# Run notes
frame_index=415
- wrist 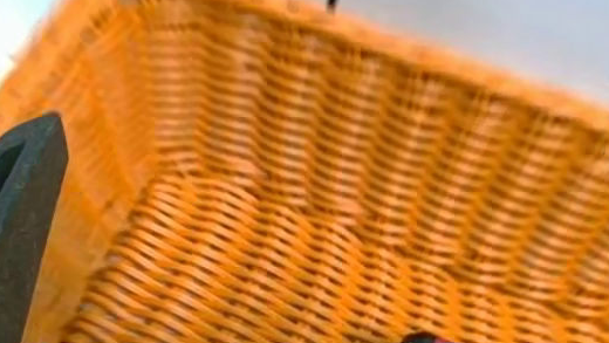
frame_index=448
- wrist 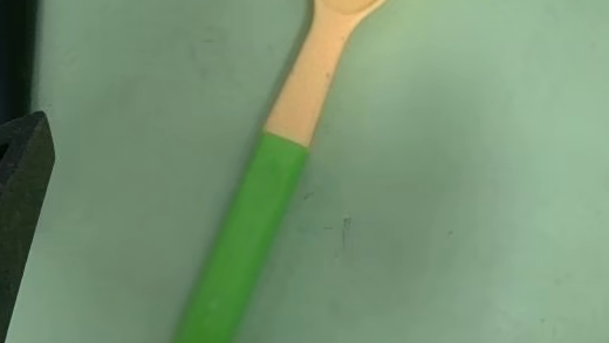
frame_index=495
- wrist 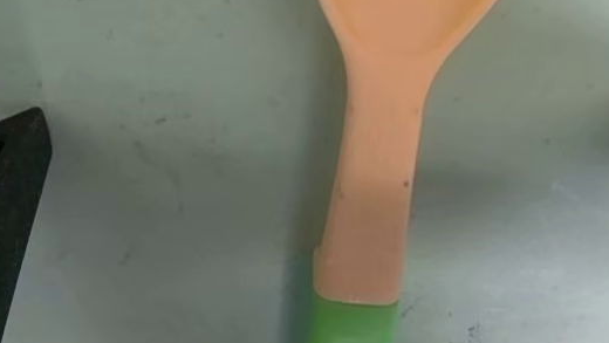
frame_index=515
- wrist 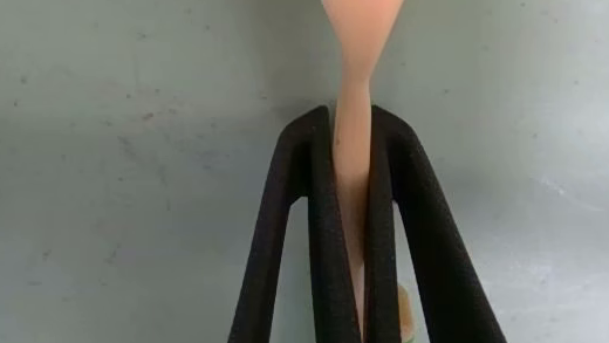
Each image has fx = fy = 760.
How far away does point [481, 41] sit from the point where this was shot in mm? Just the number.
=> 113
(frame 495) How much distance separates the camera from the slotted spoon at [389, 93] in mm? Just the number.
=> 108
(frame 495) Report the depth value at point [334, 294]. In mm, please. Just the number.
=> 120
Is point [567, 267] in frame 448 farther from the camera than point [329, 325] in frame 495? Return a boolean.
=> True
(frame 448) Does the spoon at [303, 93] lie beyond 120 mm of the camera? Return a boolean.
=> True
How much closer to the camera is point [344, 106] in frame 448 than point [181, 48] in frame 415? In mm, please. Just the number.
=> 68
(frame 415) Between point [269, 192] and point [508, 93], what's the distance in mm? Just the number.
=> 108
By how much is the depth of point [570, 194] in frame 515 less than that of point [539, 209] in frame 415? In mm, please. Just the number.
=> 178
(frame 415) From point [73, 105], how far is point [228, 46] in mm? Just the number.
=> 68
